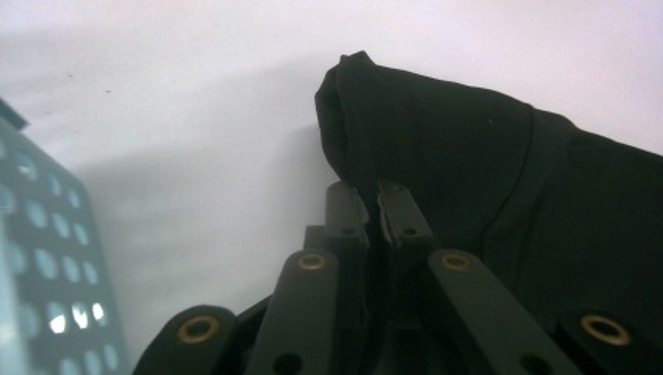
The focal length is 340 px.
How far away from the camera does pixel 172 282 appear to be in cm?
14.6

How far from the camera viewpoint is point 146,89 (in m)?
0.168

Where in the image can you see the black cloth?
(437, 147)

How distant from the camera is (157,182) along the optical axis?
6.17 inches

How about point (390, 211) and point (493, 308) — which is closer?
point (493, 308)

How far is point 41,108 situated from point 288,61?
121 millimetres

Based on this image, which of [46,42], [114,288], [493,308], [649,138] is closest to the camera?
[493,308]

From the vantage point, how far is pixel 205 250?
0.153m

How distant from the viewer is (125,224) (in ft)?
0.486

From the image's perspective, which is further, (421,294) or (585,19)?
(585,19)

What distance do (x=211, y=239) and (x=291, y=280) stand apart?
10.2cm

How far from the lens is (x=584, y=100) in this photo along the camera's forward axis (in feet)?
0.827

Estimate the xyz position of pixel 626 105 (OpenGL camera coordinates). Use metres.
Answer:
(0.233, 0.064, -0.264)

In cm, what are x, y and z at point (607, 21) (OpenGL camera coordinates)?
(24.0, 14.4, -29.1)

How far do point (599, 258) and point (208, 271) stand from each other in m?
0.219

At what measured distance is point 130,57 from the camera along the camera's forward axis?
0.562 ft

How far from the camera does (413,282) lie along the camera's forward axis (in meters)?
0.079

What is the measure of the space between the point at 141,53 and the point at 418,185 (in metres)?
0.160
